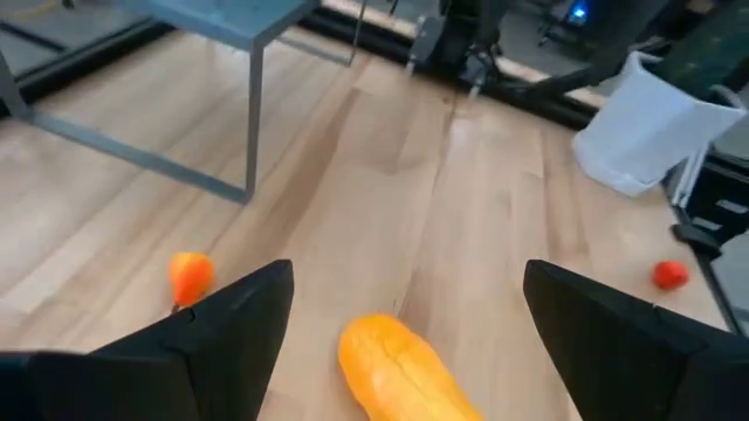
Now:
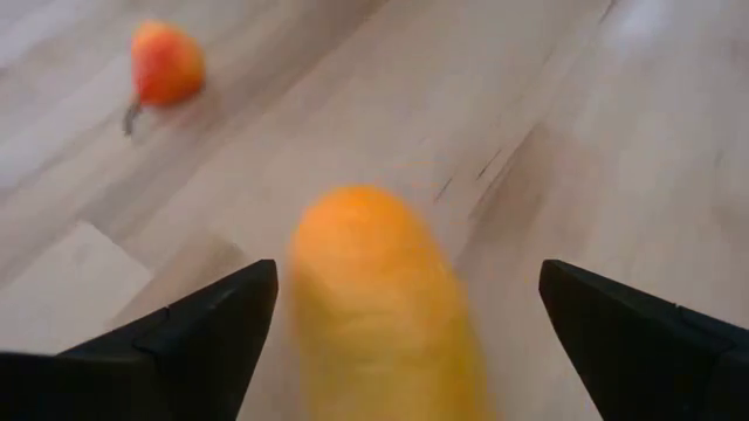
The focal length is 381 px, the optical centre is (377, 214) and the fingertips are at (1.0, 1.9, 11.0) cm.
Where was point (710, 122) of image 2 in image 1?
[498, 252]
